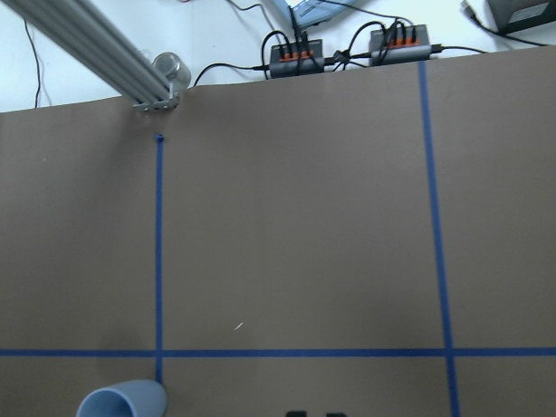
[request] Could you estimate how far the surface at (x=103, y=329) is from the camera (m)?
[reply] 0.624 meters
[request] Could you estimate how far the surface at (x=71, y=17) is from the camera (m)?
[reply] 0.434 meters
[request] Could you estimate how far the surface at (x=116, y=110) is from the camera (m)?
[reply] 0.684 meters
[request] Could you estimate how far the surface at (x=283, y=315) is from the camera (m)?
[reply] 0.575 meters
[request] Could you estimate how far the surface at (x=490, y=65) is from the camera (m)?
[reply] 0.576 meters
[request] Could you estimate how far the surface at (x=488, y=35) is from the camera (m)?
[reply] 0.690 meters
